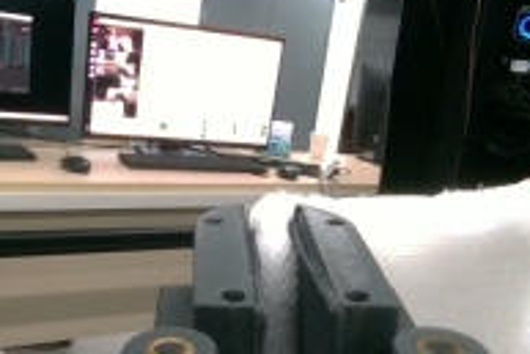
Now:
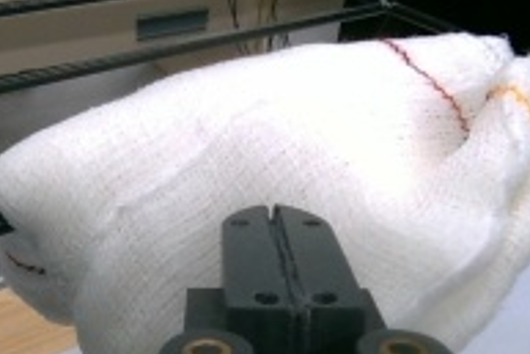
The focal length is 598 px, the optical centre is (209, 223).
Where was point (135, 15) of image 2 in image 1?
hidden
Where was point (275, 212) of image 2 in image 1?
moved
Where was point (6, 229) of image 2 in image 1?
moved
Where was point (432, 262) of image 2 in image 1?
out of view
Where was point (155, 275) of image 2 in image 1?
out of view
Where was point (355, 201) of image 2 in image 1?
out of view
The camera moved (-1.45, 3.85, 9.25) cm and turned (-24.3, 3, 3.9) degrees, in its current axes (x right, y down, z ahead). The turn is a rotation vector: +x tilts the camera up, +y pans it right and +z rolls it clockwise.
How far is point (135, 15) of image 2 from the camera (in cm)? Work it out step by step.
Same point in image 1: hidden, so can't triangulate
Depth by eye ≈ 147.7 cm
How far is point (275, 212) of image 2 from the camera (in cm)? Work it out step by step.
Same point in image 1: it moved, so can't triangulate
Depth by eye ≈ 9.7 cm
